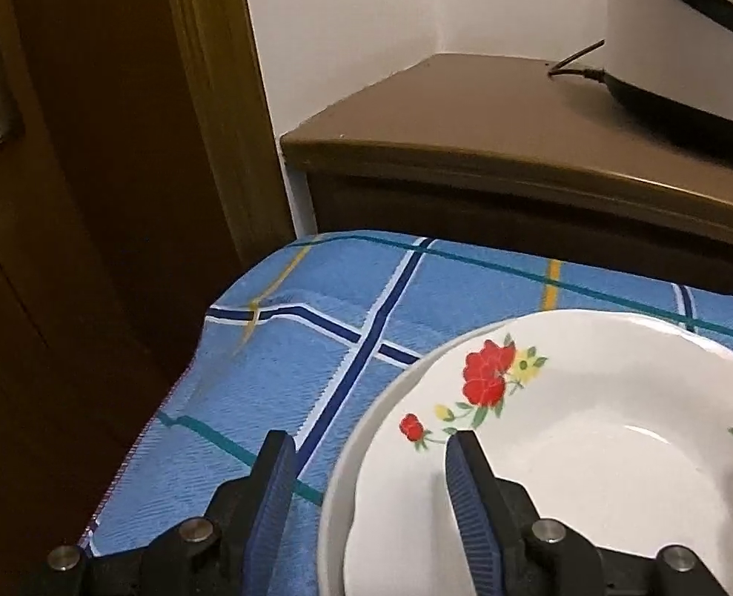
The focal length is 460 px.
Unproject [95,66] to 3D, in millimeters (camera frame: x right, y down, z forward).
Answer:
(-196, -172, 258)

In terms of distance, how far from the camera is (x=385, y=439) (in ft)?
0.440

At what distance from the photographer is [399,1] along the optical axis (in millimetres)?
452

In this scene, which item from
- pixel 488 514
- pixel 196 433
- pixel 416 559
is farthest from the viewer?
pixel 196 433

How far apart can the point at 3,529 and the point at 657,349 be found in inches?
22.30

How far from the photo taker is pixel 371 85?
442mm

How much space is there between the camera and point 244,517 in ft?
0.260

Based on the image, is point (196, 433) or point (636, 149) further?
point (636, 149)

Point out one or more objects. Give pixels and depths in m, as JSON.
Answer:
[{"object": "blue checked cloth", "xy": [287, 319], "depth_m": 0.229}]

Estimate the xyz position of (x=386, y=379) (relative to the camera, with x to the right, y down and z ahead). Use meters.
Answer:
(0.009, 0.036, 0.198)

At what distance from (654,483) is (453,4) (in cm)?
63.9

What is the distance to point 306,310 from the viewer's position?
9.12 inches

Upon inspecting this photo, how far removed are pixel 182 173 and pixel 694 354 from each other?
0.311 m

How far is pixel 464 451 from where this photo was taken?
0.105 metres

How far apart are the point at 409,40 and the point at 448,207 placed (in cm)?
31.6

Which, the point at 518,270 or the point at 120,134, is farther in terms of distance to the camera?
the point at 120,134

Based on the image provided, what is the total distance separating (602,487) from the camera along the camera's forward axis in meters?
0.140

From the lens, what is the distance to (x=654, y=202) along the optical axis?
23.8 centimetres
